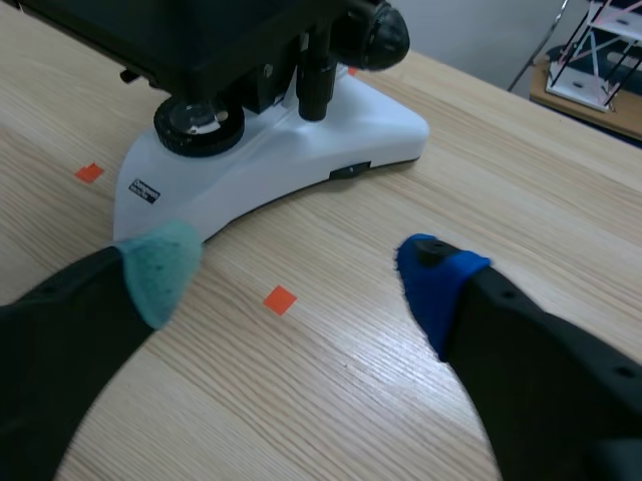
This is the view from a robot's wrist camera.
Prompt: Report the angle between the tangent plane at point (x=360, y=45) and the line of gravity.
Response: 15°

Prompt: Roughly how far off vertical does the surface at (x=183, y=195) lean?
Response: 61°

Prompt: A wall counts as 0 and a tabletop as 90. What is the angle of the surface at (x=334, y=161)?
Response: 6°

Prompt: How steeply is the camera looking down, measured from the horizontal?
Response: 57°

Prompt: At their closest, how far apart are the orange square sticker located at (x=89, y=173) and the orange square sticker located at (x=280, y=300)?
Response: 196mm

